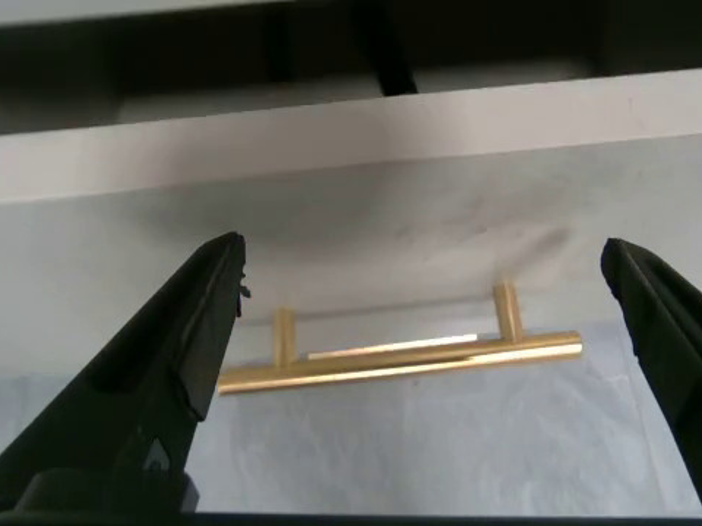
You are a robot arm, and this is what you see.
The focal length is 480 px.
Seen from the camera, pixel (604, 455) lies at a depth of 22.8 in.
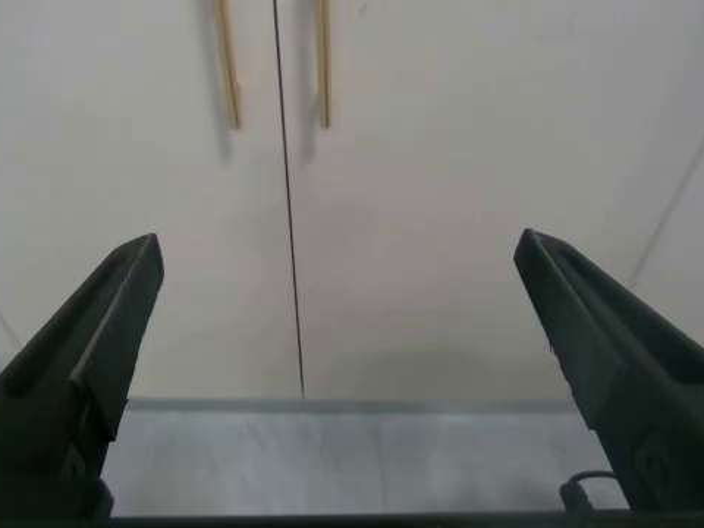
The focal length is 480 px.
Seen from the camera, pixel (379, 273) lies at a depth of 22.8 in.
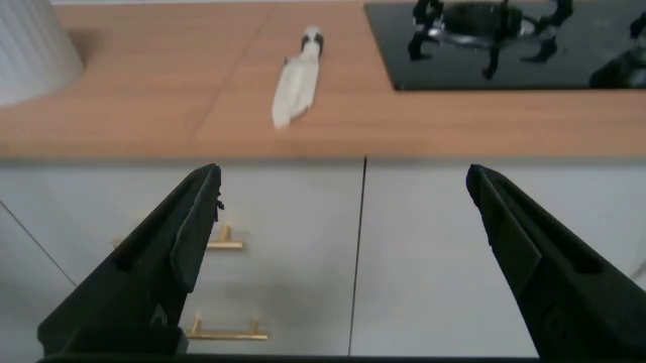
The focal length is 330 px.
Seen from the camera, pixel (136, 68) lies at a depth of 15.7 in.
